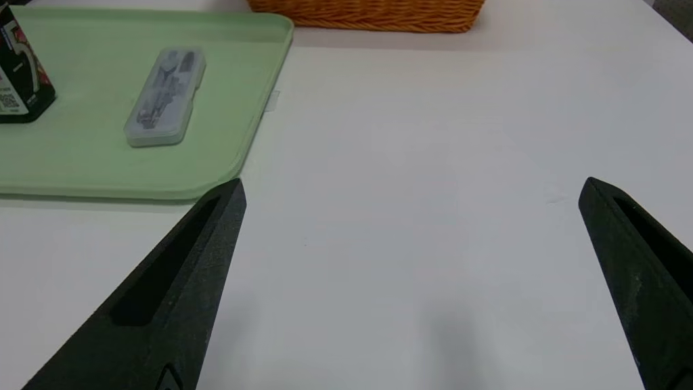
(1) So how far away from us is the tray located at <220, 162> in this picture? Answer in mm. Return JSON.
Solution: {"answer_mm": 292}
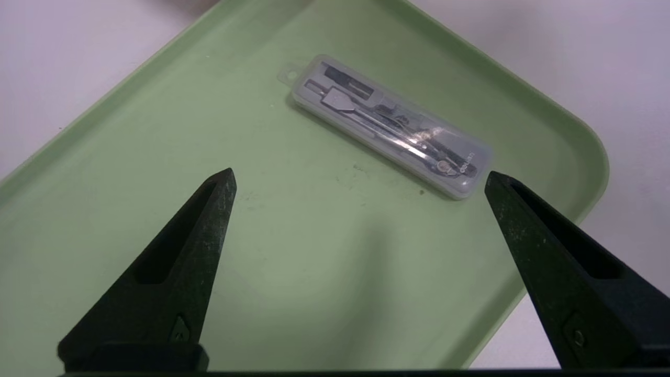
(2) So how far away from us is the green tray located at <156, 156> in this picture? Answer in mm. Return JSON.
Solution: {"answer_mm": 219}
